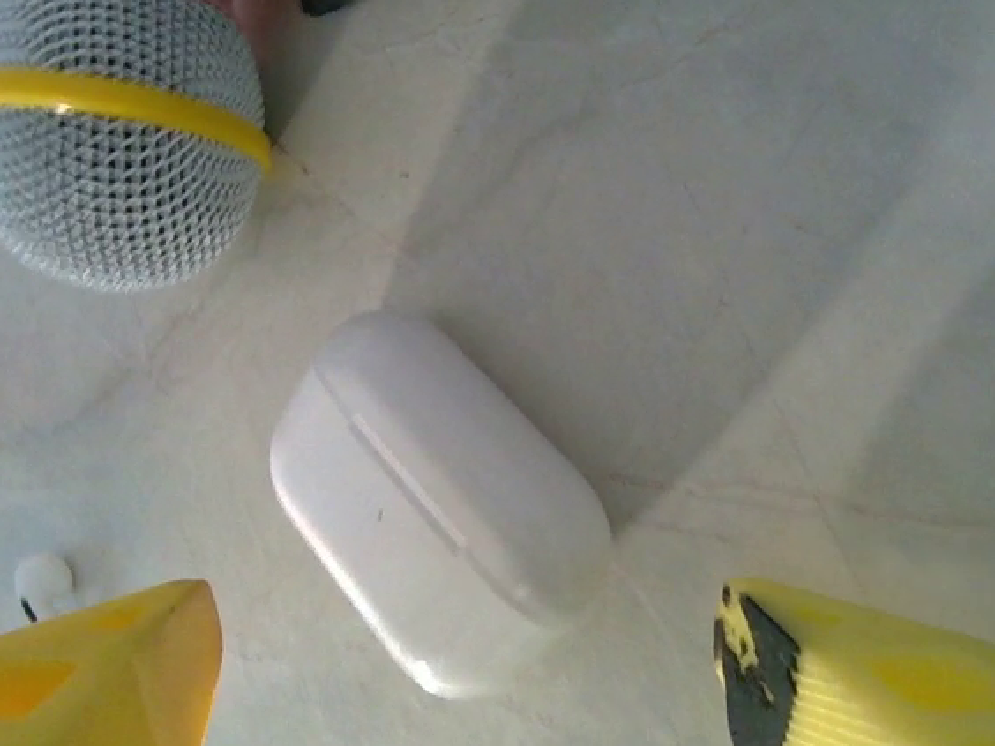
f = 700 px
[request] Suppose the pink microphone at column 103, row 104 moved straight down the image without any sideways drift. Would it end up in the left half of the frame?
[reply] Yes
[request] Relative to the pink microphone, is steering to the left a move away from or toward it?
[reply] Toward
